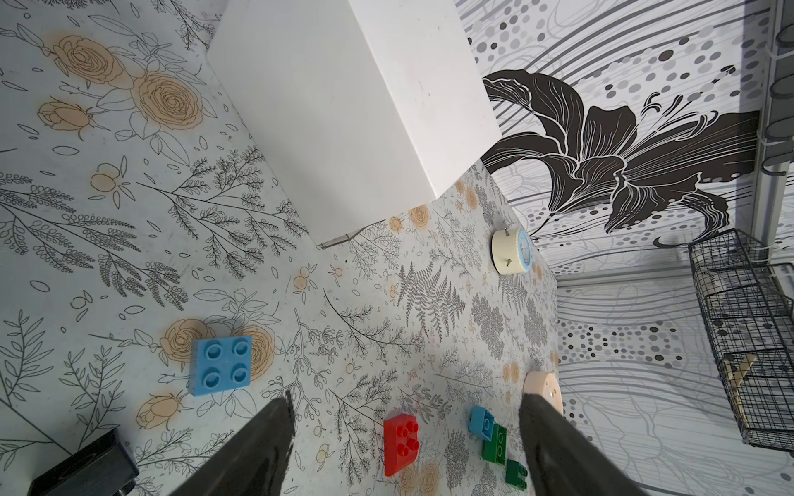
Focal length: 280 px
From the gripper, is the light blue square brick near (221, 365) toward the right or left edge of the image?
Left
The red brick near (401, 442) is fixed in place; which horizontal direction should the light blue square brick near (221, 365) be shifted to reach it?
Right
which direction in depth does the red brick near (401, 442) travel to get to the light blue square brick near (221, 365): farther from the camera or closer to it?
Closer
